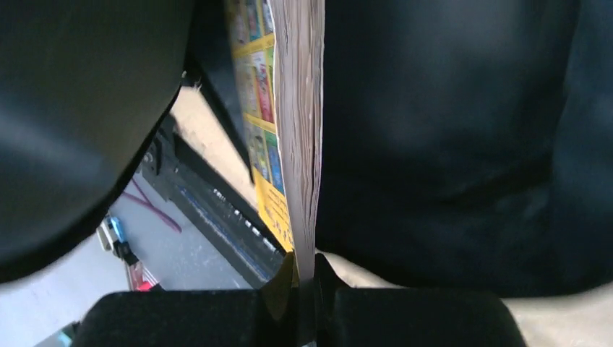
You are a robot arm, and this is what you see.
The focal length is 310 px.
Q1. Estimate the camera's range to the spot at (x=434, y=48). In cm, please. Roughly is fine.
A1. 16 cm.

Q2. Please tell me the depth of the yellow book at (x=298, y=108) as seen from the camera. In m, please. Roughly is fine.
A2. 0.11 m.

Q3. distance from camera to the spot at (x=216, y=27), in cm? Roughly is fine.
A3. 21 cm.

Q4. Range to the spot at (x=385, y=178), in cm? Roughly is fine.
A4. 21 cm.

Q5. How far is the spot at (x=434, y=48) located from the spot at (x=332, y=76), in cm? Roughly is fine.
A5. 7 cm.

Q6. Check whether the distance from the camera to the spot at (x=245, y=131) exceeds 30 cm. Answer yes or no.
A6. No.

